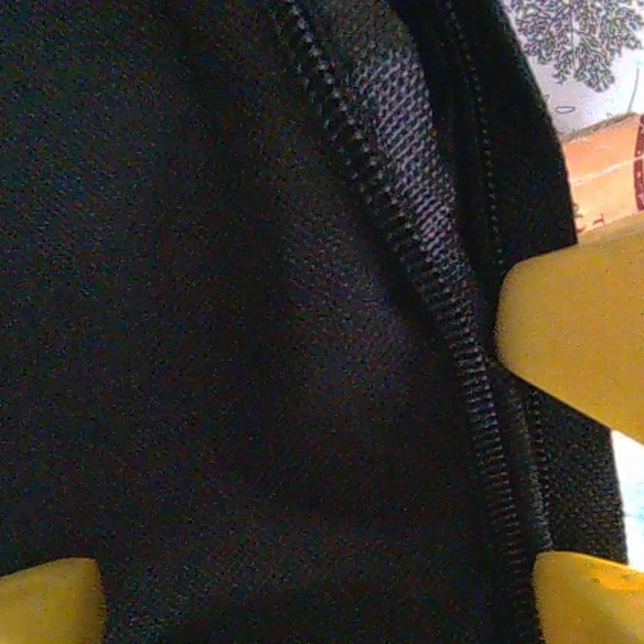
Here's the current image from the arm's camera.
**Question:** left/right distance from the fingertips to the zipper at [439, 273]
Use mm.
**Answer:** right: 18 mm

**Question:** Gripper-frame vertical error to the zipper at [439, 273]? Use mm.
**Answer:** up: 46 mm

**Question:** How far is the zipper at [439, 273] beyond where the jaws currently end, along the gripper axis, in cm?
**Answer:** 1.4 cm

